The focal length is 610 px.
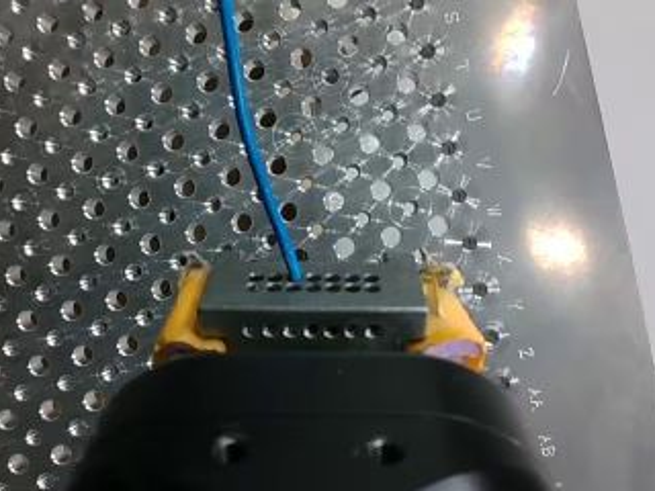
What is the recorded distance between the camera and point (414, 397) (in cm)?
7.9

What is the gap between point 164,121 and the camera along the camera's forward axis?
0.271m

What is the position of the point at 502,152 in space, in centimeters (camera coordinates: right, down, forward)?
(7.5, -4.0, 26.7)

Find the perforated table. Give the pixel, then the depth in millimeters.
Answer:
(33, 205), 269 millimeters

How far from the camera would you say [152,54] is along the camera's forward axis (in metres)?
0.272

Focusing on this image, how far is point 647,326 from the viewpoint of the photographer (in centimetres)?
27.2

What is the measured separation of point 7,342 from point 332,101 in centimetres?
17.8

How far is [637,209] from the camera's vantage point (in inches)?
10.68

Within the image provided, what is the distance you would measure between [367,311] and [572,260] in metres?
0.186

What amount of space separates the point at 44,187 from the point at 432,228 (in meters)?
0.170

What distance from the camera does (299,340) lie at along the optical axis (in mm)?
112

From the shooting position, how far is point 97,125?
0.882ft

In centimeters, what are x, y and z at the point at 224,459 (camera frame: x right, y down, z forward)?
(-1.2, 2.5, 7.2)

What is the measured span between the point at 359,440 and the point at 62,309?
231 mm

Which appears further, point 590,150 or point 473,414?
point 590,150

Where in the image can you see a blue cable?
(256,154)

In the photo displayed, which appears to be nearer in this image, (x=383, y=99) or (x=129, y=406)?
(x=129, y=406)

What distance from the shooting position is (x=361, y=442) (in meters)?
0.072

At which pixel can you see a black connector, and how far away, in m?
(310, 311), 0.109 m
